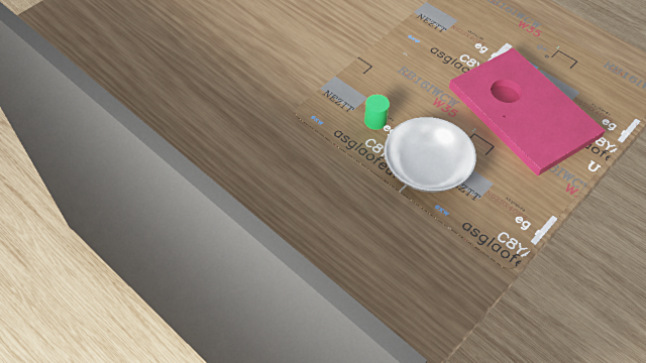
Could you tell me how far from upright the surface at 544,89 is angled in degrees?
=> 90
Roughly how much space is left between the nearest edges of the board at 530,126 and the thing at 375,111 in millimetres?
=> 125
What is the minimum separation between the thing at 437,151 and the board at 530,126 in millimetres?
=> 65
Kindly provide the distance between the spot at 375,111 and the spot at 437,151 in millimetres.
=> 113
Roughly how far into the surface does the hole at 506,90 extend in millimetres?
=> 16
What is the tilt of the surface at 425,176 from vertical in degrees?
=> 90
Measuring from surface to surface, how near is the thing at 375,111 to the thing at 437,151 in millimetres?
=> 31
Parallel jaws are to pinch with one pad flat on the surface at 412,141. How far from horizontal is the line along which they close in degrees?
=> 53
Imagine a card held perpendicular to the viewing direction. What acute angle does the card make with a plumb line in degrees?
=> 56
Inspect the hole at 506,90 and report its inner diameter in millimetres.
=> 50
